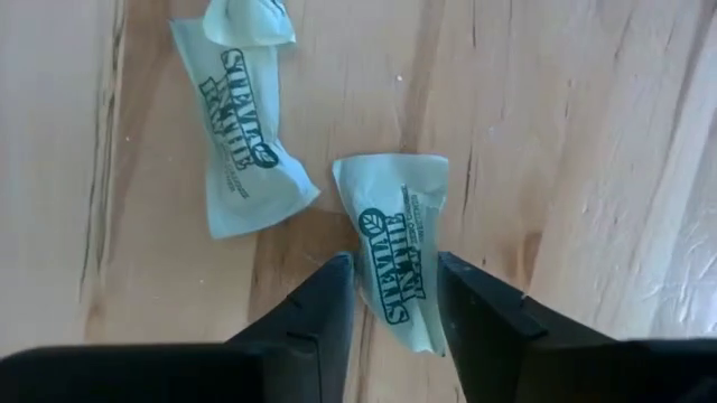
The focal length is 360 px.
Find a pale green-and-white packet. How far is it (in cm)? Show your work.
Pixel: (392, 184)
Edges: (388, 326), (390, 155)
Size in the image = √((390 − 388)² + (326 − 155)²) = 171 px
Physical size ≈ 5.0 cm
Distance from the camera = focal length × physical size ÷ size in the image = 360 × 5.0 ÷ 171 = 10.5 cm
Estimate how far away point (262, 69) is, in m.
0.100
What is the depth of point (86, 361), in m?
0.035
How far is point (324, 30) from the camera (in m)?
0.101
